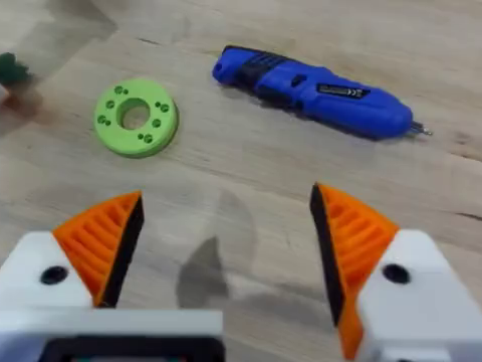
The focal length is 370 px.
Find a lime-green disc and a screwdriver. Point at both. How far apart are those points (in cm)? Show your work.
Lime-green disc: at (140, 142), depth ≈ 39.0 cm
Screwdriver: at (300, 86), depth ≈ 37.2 cm
Gap across the image ≈ 17.5 cm
Depth gap = 39.0 − 37.2 = 1.8 cm
Distance = √(gap across the image² + depth gap²) = √(17.5² + 1.8²) = 17.6 cm
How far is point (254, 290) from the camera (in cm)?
36.1
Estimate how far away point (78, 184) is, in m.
0.404
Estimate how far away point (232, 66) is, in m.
0.392
